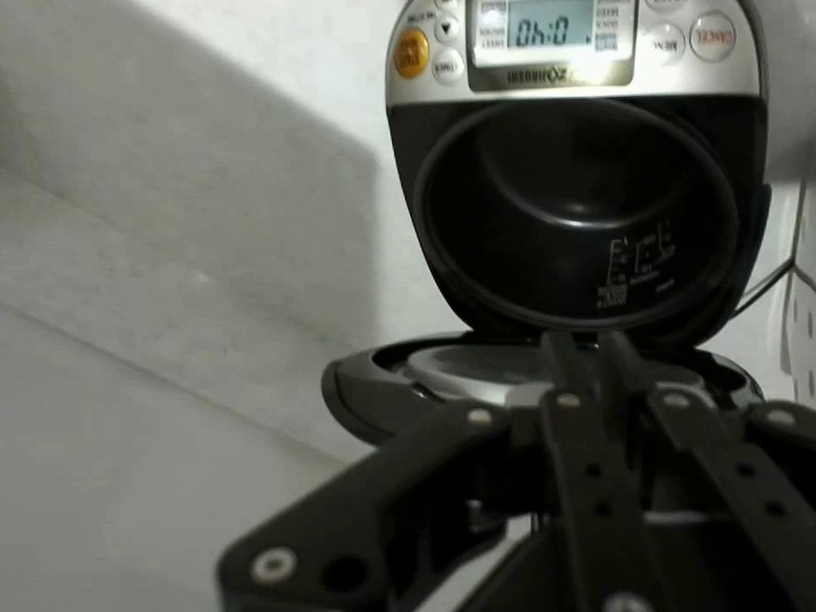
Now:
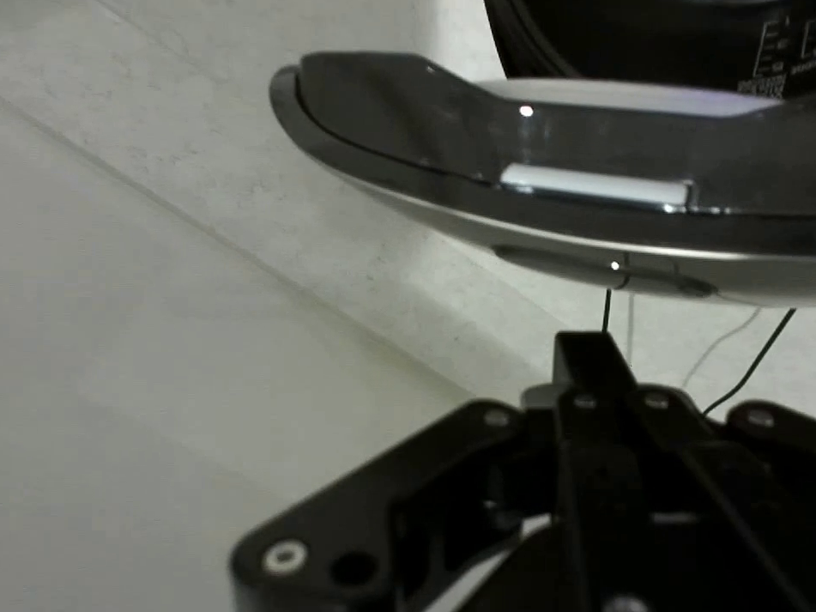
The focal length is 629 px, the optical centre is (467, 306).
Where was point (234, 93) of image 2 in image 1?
[204, 272]
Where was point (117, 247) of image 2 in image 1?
[115, 420]
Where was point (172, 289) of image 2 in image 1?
[166, 450]
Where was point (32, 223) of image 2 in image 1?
[40, 411]
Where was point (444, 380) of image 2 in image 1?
hidden
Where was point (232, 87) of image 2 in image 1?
[202, 267]
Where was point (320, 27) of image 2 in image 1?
[282, 227]
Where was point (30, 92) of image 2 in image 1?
[28, 294]
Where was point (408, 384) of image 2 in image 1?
hidden
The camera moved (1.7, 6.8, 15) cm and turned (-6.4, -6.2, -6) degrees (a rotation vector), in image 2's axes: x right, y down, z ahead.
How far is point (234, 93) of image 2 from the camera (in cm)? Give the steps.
Match in image 1: (204, 272)
Lens distortion: small
Without the rotation = (204, 272) rotated by (6.4, 6.2, 6) degrees = (286, 180)
Disparity in y = 180 - 93 = 87 px
Pixels from centre = 180 - 306 = -126 px
Depth = (focal length × move down - pixels from centre × move ahead) / disparity = (629 × 6.8 - (-126) × 15) / 87 = (4277.2 - (-1890)) / 87 = 6167.2 / 87 = 70.9 cm
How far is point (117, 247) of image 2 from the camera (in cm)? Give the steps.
Match in image 1: (115, 420)
Lens distortion: small
Without the rotation = (115, 420) rotated by (6.4, 6.2, 6) degrees = (197, 313)
Disparity in x = 197 - 117 = 80 px
Pixels from centre = 197 - 467 = -270 px
Depth = (focal length × move right - pixels from centre × move ahead) / disparity = (629 × 1.7 - (-270) × 15) / 80 = (1069.3 - (-4050)) / 80 = 5119.3 / 80 = 64.0 cm
